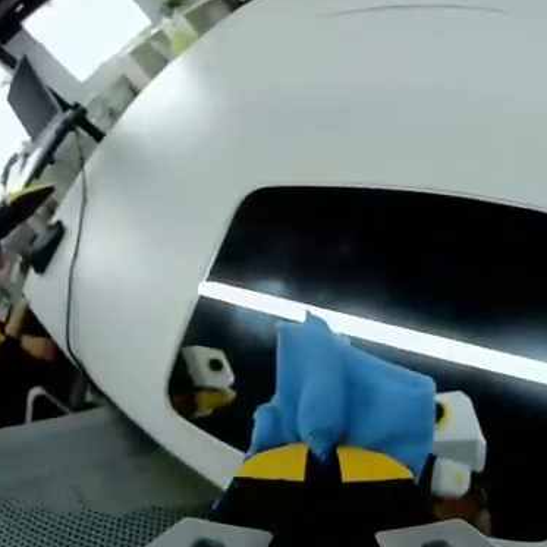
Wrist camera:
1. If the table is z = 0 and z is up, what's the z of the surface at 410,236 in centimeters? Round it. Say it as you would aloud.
Zero centimetres.
